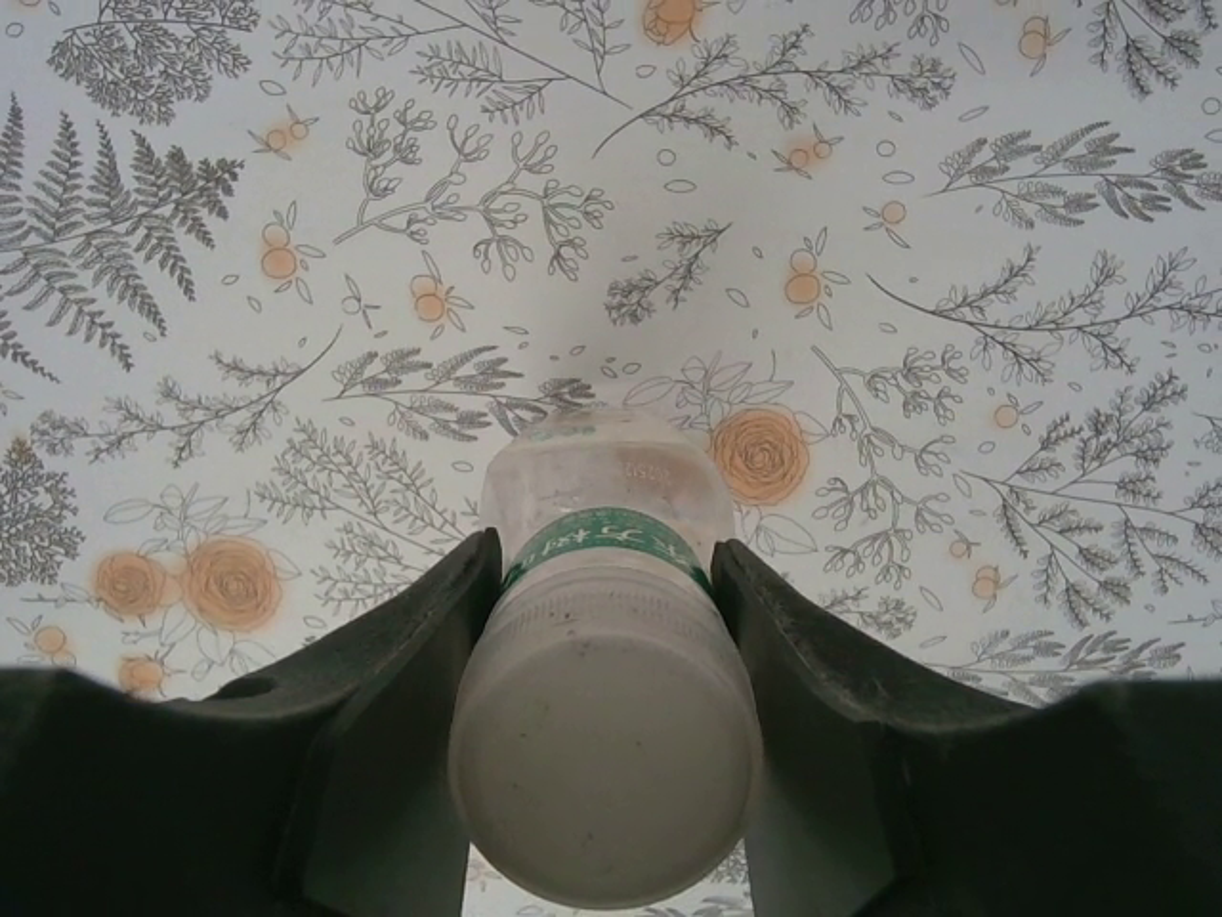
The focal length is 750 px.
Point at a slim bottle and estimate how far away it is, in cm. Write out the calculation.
Position in the image: (602, 747)
Edge pixels: (477, 642), (746, 678)
Span in pixels = √((746 - 477)² + (678 - 642)²) = 271 px
Real span ≈ 3.7 cm
Depth = focal length × real span / span in pixels = 750 × 3.7 / 271 = 10.2 cm
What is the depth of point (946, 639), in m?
0.305
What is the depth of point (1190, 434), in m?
0.290
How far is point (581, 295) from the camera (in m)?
0.280
